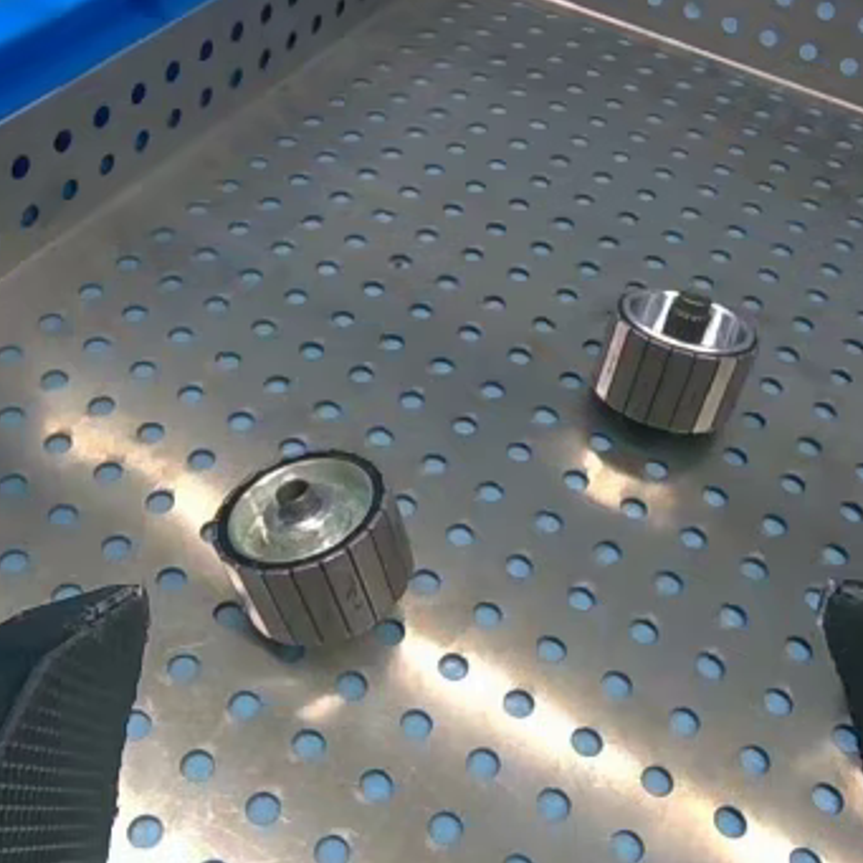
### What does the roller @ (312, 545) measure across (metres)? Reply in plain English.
The estimated width of the roller @ (312, 545) is 0.037 metres.

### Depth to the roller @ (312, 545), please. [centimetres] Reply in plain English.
The roller @ (312, 545) appears at a camera distance of 21.4 centimetres.

